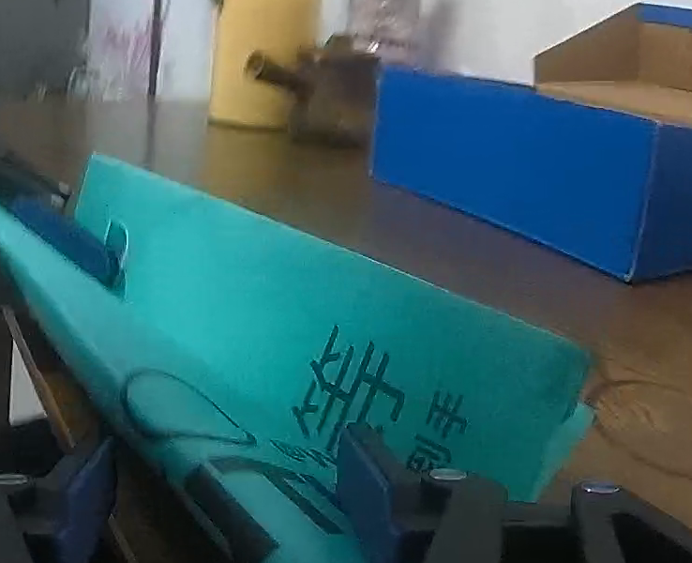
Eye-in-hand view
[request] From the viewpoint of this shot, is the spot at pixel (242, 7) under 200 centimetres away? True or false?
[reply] True.
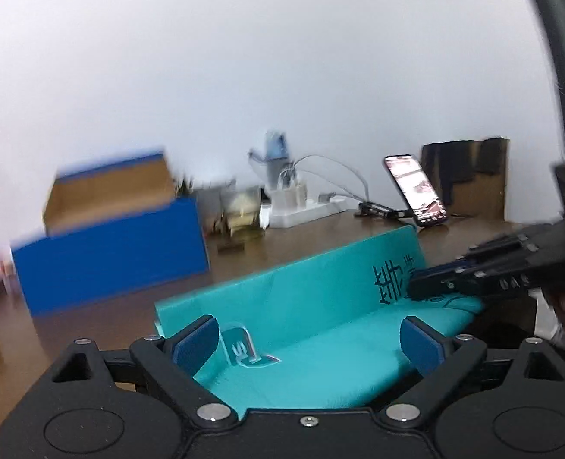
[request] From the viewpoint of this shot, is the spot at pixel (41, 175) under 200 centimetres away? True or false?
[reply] True.
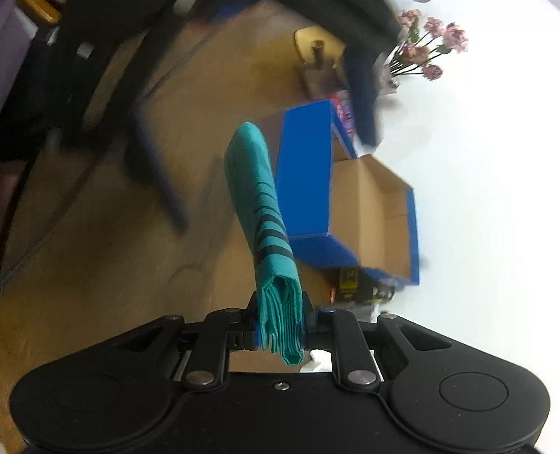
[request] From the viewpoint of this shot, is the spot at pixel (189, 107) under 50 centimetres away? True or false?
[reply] True.
